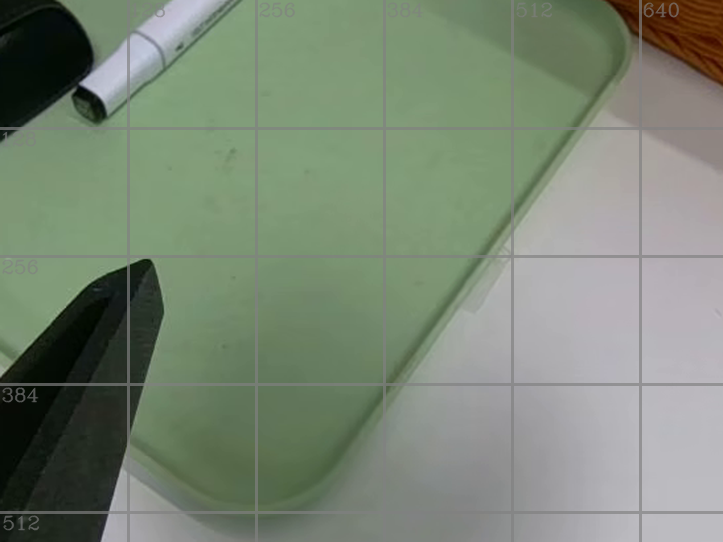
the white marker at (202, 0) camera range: 0.354 m.
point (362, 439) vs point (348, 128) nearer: Point (362, 439).
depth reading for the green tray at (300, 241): 0.319 m.
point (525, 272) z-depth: 0.318 m.
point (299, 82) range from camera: 0.354 m.
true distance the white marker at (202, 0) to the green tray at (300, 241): 0.111 m.
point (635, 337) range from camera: 0.307 m.
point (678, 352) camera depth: 0.305 m.
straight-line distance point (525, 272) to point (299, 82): 0.121 m.
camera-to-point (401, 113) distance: 0.349 m.
